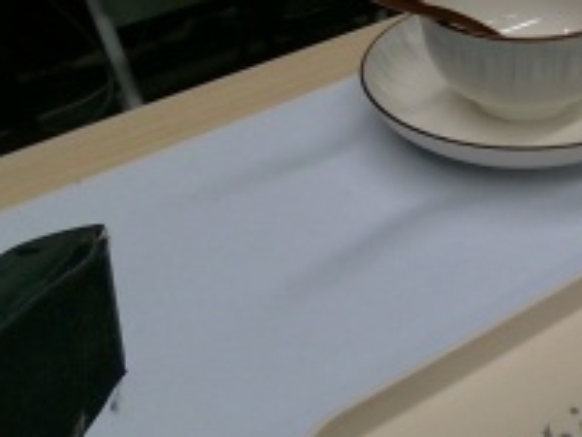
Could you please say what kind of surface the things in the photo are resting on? A pale bluish tabletop or mat
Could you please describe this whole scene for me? A pale bowl with a dark rim sits on a matching plate at the upper right, with a brown utensil resting on the bowl's edge. They are on a pale bluish surface bordered by a light wood-coloured edge, with part of a cream tray-like object at the lower right. A dark green object shows at the left edge, and the background beyond the table is dark.
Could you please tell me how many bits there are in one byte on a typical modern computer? Eight bits
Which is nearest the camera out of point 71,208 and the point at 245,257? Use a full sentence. In this photo, of point 71,208 and the point at 245,257, the one closer to the camera is the point at 245,257.
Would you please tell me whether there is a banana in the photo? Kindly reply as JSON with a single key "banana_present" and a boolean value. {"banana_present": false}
